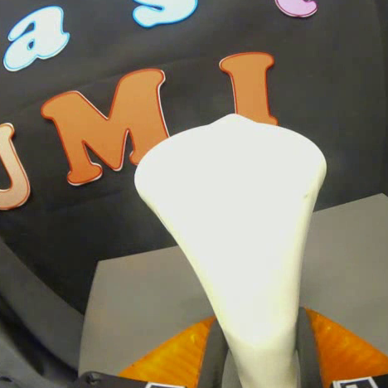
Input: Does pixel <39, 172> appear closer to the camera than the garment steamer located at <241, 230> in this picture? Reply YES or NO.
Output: NO
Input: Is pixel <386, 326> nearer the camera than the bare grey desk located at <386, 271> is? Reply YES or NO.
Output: YES
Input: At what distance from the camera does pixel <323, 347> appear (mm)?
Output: 84 mm
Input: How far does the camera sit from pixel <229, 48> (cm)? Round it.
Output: 73 cm
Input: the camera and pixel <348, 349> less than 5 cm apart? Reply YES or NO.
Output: NO
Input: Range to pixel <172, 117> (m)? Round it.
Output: 0.83 m
